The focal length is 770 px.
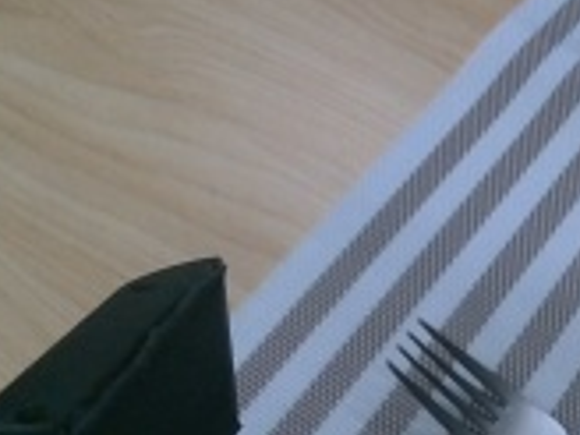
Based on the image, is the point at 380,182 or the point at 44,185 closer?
the point at 380,182

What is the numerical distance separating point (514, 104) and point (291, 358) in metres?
0.13

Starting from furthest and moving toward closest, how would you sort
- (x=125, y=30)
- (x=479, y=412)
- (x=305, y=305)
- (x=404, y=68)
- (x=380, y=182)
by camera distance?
(x=125, y=30) > (x=404, y=68) > (x=380, y=182) > (x=305, y=305) > (x=479, y=412)

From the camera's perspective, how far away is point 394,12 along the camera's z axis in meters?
0.33

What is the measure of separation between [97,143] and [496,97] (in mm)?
156

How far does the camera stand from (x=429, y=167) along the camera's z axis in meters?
0.28

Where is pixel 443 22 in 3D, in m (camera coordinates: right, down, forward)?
(0.065, -0.083, 0.323)

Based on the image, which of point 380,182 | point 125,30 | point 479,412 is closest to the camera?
point 479,412

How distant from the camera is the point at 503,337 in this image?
0.802 feet

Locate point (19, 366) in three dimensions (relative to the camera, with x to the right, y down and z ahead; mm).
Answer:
(-85, 49, 276)

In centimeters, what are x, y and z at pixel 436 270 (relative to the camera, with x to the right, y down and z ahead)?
(5.1, 1.8, 26.3)

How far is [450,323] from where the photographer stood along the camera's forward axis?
251mm

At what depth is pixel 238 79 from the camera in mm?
326

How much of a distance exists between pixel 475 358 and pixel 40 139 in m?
0.19

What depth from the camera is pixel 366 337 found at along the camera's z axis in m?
0.26

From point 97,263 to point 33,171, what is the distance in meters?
0.05

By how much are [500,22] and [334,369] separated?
0.540ft

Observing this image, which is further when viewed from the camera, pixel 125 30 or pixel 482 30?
pixel 125 30

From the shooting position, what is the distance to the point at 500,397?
0.23 m

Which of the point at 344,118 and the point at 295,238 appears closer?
the point at 295,238

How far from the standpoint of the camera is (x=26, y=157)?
0.32 m

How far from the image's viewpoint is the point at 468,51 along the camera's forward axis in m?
0.31

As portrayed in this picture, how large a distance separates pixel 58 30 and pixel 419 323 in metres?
0.21
